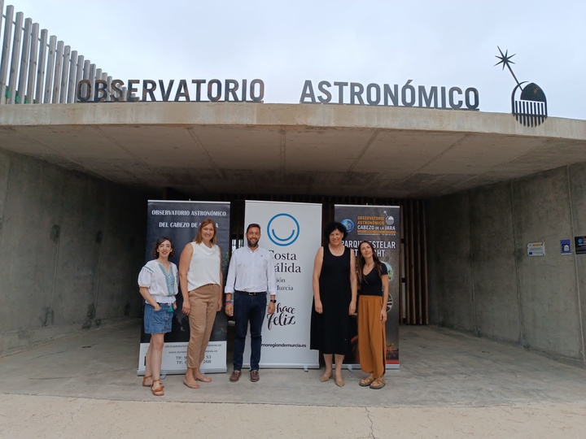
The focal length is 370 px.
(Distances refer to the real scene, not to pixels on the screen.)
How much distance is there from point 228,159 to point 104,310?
4.18 meters

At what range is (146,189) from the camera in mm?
7297

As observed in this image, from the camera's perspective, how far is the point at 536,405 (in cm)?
331

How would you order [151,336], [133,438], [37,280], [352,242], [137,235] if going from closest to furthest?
1. [133,438]
2. [151,336]
3. [352,242]
4. [37,280]
5. [137,235]

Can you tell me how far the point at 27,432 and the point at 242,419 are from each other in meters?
1.55

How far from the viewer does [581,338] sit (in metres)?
4.68

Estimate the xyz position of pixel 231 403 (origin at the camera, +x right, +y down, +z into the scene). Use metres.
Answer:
(-0.53, 1.60, 3.21)

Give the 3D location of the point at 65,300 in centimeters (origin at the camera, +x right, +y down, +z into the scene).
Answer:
(-366, 130, 597)

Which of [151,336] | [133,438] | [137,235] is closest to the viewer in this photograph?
[133,438]

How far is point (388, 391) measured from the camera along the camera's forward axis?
361cm

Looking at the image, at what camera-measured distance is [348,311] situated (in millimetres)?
3871

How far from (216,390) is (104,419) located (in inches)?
38.3

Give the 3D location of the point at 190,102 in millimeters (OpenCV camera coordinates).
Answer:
(-1145, -1308, 4125)

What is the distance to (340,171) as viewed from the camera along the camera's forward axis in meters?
5.79

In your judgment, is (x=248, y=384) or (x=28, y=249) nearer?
(x=248, y=384)

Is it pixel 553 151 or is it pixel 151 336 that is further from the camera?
pixel 553 151

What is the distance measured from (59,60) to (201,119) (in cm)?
547

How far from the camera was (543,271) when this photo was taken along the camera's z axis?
5297 millimetres

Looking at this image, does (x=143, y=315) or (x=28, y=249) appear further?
(x=28, y=249)

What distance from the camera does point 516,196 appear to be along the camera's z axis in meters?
5.81

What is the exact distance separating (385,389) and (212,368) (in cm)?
184

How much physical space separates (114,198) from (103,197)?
36 cm

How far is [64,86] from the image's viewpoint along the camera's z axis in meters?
7.52
